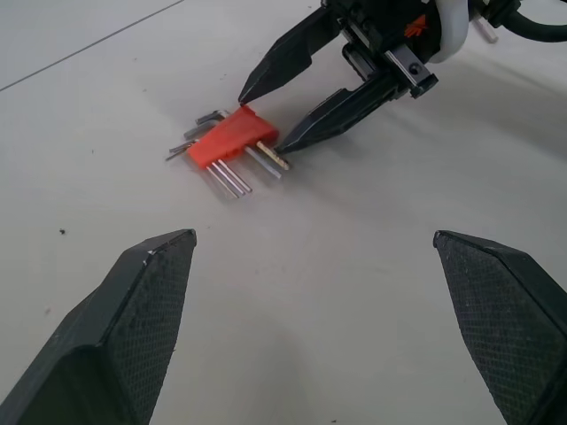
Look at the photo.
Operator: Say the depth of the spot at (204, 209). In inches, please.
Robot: Roughly 7 inches from the viewpoint.
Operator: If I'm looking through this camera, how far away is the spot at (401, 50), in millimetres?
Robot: The camera is 167 millimetres from the spot at (401, 50).
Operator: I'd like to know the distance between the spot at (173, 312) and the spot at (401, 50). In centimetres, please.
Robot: That's roughly 16 centimetres.
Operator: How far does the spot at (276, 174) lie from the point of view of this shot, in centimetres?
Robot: Around 19 centimetres.
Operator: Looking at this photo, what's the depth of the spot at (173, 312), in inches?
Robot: Close to 3 inches.
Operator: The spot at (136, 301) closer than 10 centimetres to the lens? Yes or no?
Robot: Yes
